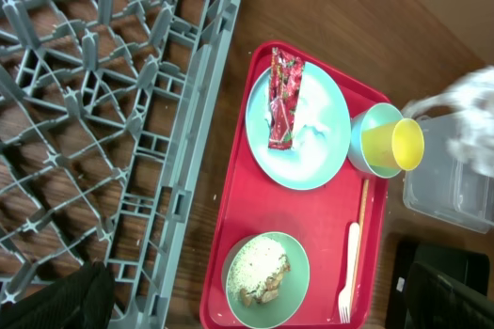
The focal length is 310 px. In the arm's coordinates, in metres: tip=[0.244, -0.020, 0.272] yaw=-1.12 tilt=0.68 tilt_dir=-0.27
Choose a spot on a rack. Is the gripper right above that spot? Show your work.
Rack: pixel (71, 141)
Going straight down, the gripper lands at: (140, 207)
Offset right in the image ≈ -0.072 m
Offset up in the image ≈ 0.070 m
Image right, in the arm's axes = (cos(yaw), sin(yaw)) = (cos(-1.12), sin(-1.12)) = (0.436, -0.900)
Image up, in the arm's axes = (-sin(yaw), cos(yaw)) = (0.900, 0.436)
Move = offset right × image right + offset up × image up = -0.072 × (0.436, -0.900) + 0.070 × (0.900, 0.436) = (0.032, 0.095) m
New position = tip + move = (0.244, -0.020) + (0.032, 0.095) = (0.276, 0.075) m
Length of the move = √(0.032² + 0.095²) = 0.100 m
Lined up (within 0.02 m)? 0.100 ≥ 0.02, so no
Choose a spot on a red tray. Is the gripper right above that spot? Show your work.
Red tray: pixel (240, 216)
Going straight down, the gripper lands at: (140, 207)
Offset right in the image ≈ 0.126 m
Offset up in the image ≈ -0.017 m
Image right, in the arm's axes = (cos(yaw), sin(yaw)) = (cos(-1.12), sin(-1.12)) = (0.436, -0.900)
Image up, in the arm's axes = (-sin(yaw), cos(yaw)) = (0.900, 0.436)
Move = offset right × image right + offset up × image up = 0.126 × (0.436, -0.900) + (-0.017) × (0.900, 0.436) = (0.040, -0.121) m
New position = tip + move = (0.244, -0.020) + (0.040, -0.121) = (0.284, -0.141) m
Length of the move = √(0.040² + (-0.121)²) = 0.127 m
Lined up (within 0.02 m)? 0.127 ≥ 0.02, so no
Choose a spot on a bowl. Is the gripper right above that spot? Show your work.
Bowl: pixel (265, 282)
Going straight down, the gripper lands at: (140, 207)
Offset right in the image ≈ 0.160 m
Offset up in the image ≈ -0.105 m
Image right, in the arm's axes = (cos(yaw), sin(yaw)) = (cos(-1.12), sin(-1.12)) = (0.436, -0.900)
Image up, in the arm's axes = (-sin(yaw), cos(yaw)) = (0.900, 0.436)
Move = offset right × image right + offset up × image up = 0.160 × (0.436, -0.900) + (-0.105) × (0.900, 0.436) = (-0.025, -0.190) m
New position = tip + move = (0.244, -0.020) + (-0.025, -0.190) = (0.219, -0.210) m
Length of the move = √((-0.025)² + (-0.190)²) = 0.192 m
Lined up (within 0.02 m)? 0.192 ≥ 0.02, so no
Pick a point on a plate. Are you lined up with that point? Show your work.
Plate: pixel (321, 154)
Going straight down, the gripper lands at: (140, 207)
Offset right in the image ≈ 0.260 m
Offset up in the image ≈ 0.074 m
Image right, in the arm's axes = (cos(yaw), sin(yaw)) = (cos(-1.12), sin(-1.12)) = (0.436, -0.900)
Image up, in the arm's axes = (-sin(yaw), cos(yaw)) = (0.900, 0.436)
Move = offset right × image right + offset up × image up = 0.260 × (0.436, -0.900) + 0.074 × (0.900, 0.436) = (0.180, -0.202) m
New position = tip + move = (0.244, -0.020) + (0.180, -0.202) = (0.424, -0.222) m
Length of the move = √(0.180² + (-0.202)²) = 0.271 m
Lined up (within 0.02 m)? 0.271 ≥ 0.02, so no
